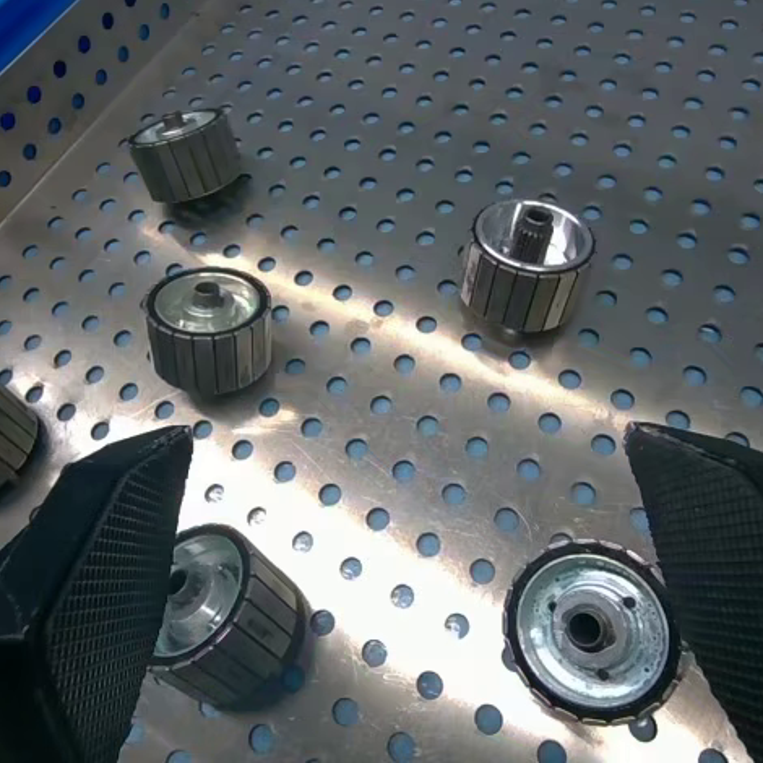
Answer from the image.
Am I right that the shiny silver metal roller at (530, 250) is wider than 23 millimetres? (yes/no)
Yes.
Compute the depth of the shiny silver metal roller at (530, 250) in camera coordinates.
7.6 inches.
